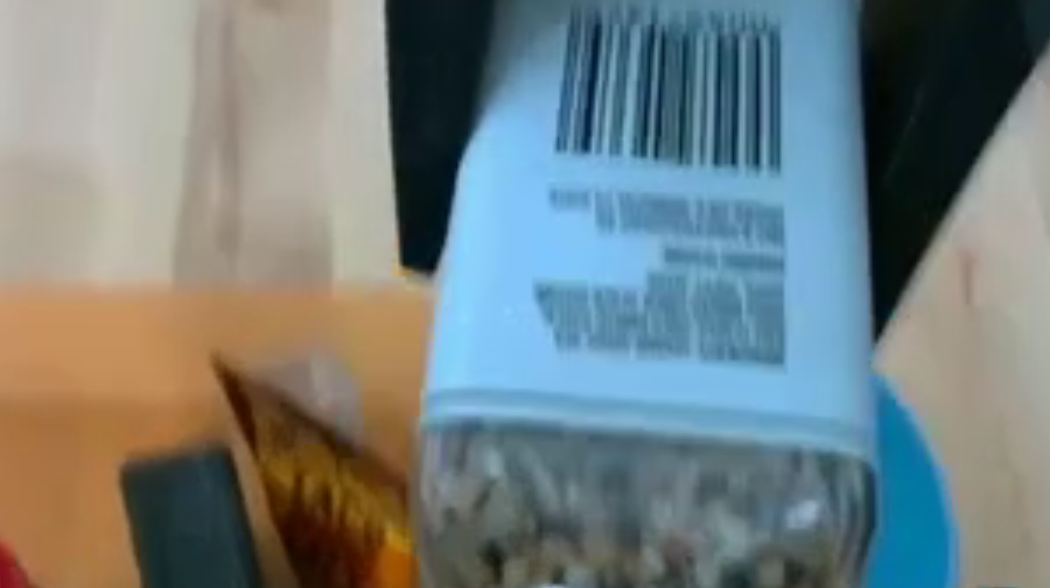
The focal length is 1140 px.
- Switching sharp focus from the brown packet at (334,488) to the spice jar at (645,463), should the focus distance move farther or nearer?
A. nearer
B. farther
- A
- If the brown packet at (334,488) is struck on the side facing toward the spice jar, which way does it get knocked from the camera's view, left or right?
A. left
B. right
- A
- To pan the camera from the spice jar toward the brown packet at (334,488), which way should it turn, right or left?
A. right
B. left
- B
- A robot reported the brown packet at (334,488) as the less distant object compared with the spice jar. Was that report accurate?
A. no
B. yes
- A
